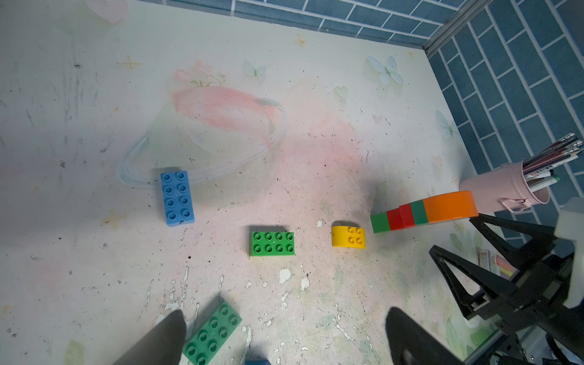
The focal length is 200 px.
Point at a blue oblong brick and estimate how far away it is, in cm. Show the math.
Pixel: (176, 199)
Opposite edges: (174, 172), (181, 224)
Apparent span = sqrt((181 - 174)**2 + (224 - 172)**2) = 52 px
Actual span ~ 6.4 cm
Depth = focal length * actual span / apparent span = 200 * 6.4 / 52 = 24.6 cm
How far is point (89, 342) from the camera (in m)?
0.21
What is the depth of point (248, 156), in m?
0.33
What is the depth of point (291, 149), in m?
0.37
